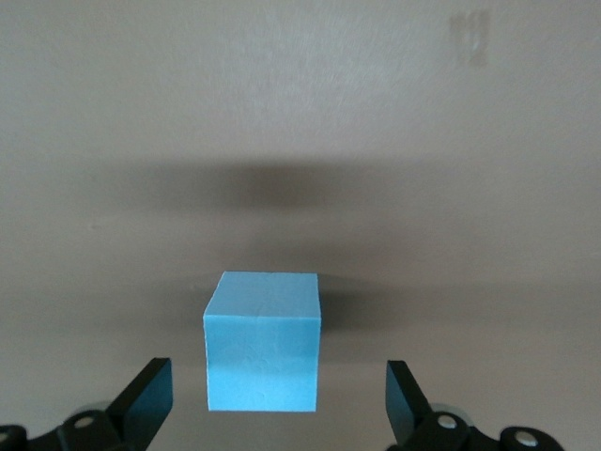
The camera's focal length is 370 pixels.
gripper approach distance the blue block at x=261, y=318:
2.7 centimeters
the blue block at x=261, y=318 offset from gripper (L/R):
1.2 centimeters left
